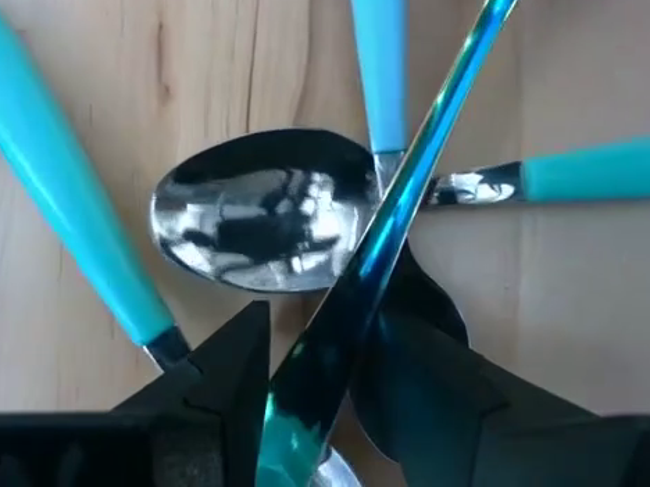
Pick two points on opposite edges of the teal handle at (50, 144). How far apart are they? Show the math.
Actual size ≈ 1.4 cm
Endpoints: (14, 169), (71, 130)
Size in the image = √((71 - 14)² + (169 - 130)²) = 69 px
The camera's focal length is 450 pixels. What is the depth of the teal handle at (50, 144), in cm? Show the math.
Distance = focal length × actual size / size in the image = 450 × 1.4 / 69 = 9.1 cm
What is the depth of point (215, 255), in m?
0.094
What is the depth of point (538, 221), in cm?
10.3
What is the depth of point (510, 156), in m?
0.104
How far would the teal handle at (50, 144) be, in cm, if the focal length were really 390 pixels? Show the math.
Distance = focal length × actual size / size in the image = 390 × 1.4 / 69 = 7.9 cm
